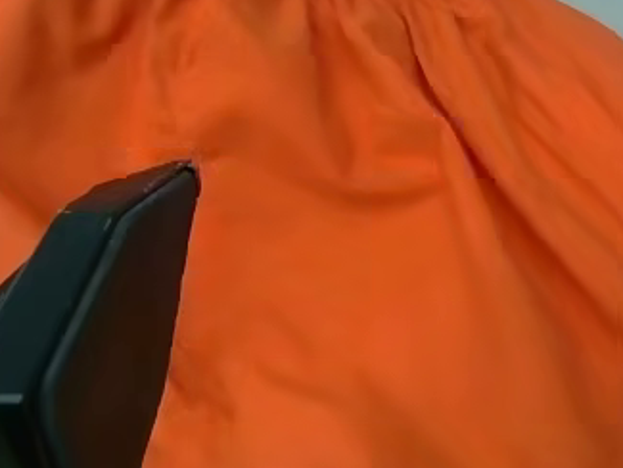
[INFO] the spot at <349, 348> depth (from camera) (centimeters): 23.9
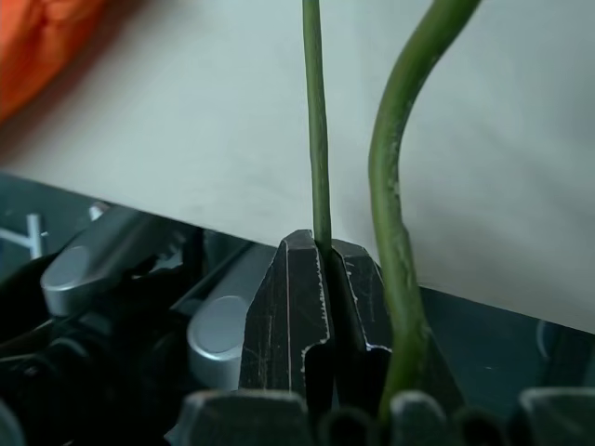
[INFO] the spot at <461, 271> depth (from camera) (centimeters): 12.6
